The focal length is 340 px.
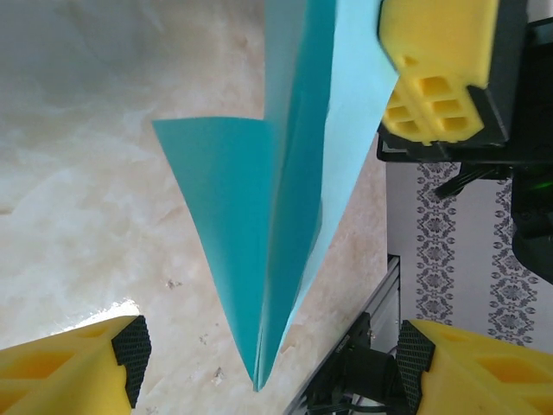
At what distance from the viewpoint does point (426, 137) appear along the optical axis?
0.15 metres

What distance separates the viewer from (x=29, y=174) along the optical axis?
6.09 inches

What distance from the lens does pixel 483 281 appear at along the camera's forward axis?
2.114 ft

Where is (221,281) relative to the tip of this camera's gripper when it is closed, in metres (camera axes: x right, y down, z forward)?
(-0.016, -0.012, 0.014)

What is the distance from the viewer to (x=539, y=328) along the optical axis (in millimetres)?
615

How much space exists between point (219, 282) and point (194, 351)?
0.543ft

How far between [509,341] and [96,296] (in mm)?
753

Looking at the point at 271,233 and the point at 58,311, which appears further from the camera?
the point at 58,311

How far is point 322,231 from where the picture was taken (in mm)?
99

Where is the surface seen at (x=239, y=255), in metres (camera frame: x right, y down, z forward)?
(-0.009, 0.014, 0.103)

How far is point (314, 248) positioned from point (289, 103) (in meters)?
0.04

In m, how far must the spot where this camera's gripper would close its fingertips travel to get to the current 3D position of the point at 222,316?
0.19

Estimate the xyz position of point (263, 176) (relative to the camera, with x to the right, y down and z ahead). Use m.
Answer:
(-0.002, -0.010, 0.100)

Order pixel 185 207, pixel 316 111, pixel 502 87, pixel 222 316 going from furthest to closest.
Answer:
pixel 222 316 > pixel 185 207 > pixel 502 87 > pixel 316 111

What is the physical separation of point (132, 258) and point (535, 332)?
2.409 ft

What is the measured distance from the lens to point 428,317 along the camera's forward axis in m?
0.72

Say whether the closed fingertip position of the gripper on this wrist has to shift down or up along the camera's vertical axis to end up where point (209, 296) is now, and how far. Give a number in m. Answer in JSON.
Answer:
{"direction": "down", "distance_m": 0.030}

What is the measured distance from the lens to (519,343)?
64.0 centimetres

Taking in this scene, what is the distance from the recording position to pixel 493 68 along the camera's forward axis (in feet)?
0.36

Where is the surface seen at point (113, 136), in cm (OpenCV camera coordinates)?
(-8.7, -4.1, 18.7)

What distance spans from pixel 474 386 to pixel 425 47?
0.10 metres

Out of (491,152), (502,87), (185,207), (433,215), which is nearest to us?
(502,87)

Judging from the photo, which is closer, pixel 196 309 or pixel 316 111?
pixel 316 111

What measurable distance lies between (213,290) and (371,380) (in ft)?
0.94

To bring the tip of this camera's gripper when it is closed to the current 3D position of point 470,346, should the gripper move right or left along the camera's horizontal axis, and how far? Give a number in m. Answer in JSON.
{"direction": "right", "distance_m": 0.043}

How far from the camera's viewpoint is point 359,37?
0.10 m

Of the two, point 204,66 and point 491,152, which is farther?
point 204,66
